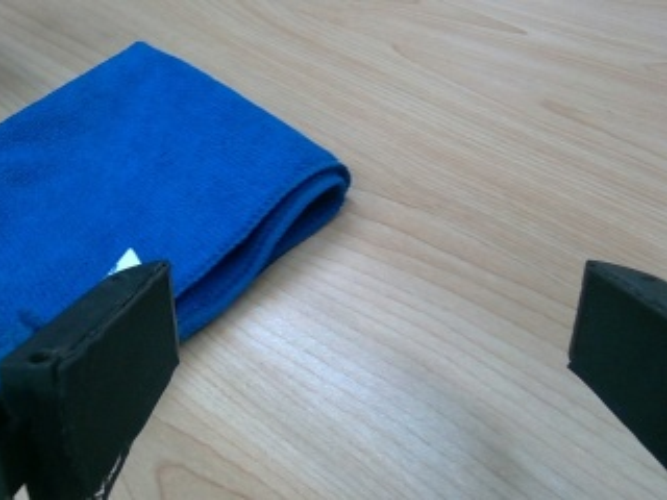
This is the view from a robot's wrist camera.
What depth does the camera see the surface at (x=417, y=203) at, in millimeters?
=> About 190mm.
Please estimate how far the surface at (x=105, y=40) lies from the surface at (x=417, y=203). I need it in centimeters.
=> ~24.2cm
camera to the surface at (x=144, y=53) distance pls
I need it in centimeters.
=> Its depth is about 22.9cm.
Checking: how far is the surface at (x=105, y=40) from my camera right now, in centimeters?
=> The camera is 29.4cm from the surface at (x=105, y=40).
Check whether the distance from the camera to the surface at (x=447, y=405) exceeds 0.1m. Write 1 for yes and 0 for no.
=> 1
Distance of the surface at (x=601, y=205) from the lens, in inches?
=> Somewhere near 7.1in.
